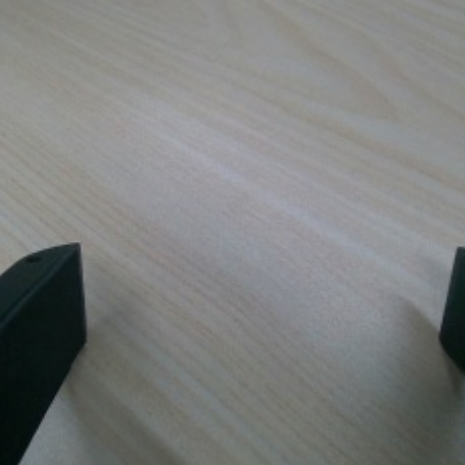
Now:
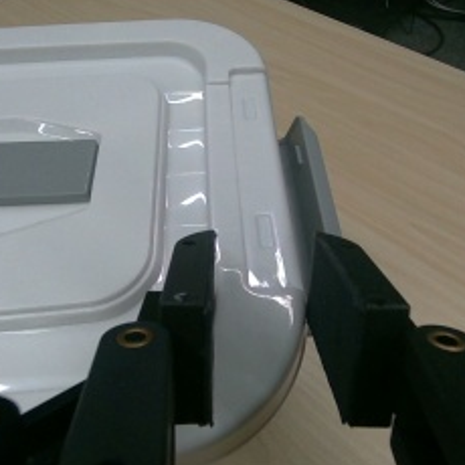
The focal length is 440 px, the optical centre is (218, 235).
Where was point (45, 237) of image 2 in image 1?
out of view
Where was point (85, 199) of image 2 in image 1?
out of view
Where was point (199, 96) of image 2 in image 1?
out of view
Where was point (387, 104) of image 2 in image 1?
out of view
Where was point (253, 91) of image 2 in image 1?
out of view
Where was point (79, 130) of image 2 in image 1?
out of view
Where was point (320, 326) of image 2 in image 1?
on the gripper
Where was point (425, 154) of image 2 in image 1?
out of view
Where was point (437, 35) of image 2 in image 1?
out of view
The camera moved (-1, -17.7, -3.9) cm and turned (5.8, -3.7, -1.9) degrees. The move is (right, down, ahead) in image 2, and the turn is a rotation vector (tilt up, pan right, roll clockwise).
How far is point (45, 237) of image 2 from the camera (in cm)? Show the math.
Match in image 1: out of view, so can't triangulate
Estimated depth: about 17.0 cm
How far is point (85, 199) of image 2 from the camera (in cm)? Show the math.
Match in image 1: out of view, so can't triangulate
Estimated depth: about 17.9 cm
